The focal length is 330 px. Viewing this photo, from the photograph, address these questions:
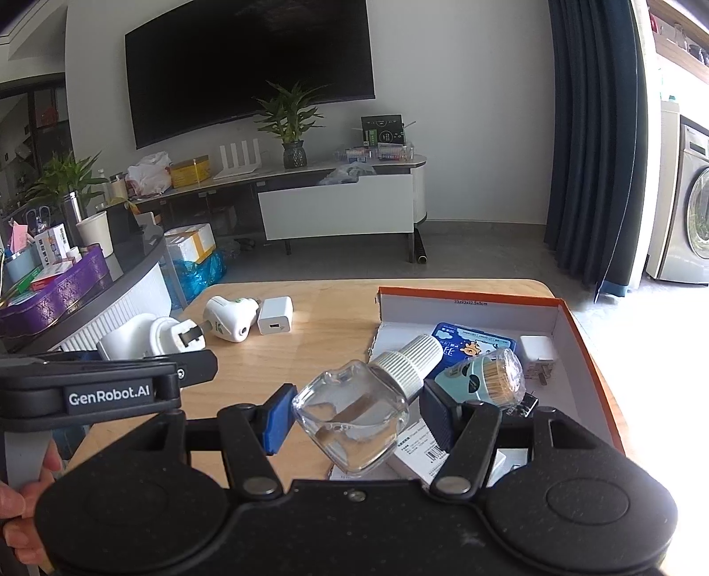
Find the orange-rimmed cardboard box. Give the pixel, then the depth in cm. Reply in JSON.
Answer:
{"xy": [575, 362], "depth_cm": 27.2}

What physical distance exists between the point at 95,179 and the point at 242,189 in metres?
0.780

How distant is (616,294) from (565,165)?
0.587m

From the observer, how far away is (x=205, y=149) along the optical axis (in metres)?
1.441

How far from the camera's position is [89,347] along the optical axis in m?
0.478

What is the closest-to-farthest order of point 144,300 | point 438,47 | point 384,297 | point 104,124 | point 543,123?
point 384,297, point 144,300, point 438,47, point 543,123, point 104,124

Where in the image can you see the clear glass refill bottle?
(355, 420)

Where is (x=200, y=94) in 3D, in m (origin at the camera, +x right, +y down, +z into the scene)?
(-0.768, -1.065, 1.236)

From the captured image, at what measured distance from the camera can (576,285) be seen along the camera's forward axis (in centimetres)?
113.0

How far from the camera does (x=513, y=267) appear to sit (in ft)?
4.215

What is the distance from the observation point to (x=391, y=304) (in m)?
0.385

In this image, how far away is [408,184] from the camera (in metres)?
1.102

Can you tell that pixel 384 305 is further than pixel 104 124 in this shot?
No

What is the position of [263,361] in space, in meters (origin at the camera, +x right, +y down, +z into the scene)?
(-0.106, 0.058, 0.366)

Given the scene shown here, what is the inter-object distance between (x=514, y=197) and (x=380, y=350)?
146.8 cm

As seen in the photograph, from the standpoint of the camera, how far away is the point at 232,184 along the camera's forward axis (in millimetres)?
1251

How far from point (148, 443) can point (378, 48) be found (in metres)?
1.617

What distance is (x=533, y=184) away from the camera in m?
1.389

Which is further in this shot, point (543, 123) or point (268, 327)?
point (543, 123)
